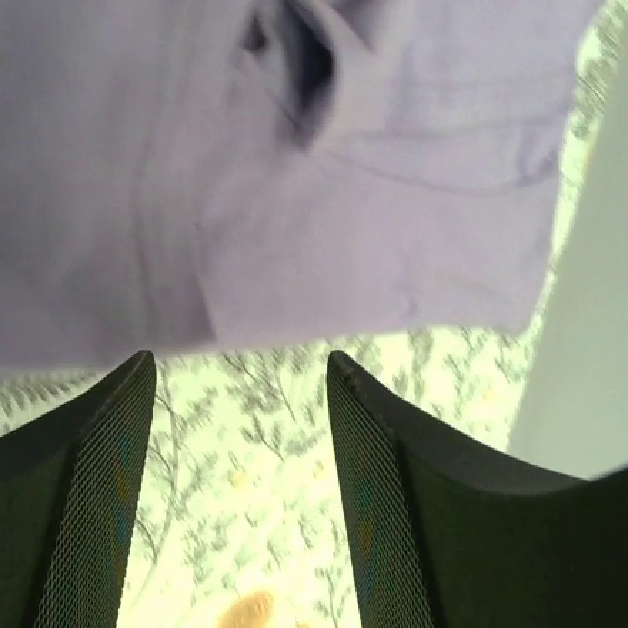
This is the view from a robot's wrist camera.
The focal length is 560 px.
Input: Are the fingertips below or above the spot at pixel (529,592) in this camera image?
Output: Above
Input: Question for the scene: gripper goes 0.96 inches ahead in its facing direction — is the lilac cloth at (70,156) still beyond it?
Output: Yes
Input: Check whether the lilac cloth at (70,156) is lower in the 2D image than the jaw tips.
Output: No
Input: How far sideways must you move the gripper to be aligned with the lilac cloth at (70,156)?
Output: 52 millimetres left
